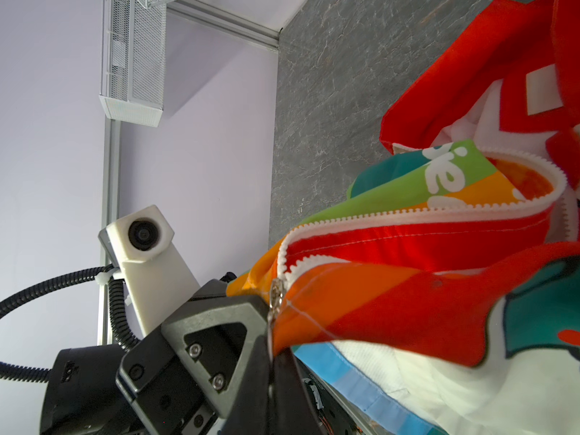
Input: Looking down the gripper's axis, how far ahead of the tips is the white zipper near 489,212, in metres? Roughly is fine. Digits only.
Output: 0.05
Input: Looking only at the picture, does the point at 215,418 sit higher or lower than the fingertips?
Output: lower
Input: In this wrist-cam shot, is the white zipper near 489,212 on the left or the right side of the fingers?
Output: right
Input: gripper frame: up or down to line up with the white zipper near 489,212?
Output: up
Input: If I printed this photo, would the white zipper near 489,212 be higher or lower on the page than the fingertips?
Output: higher
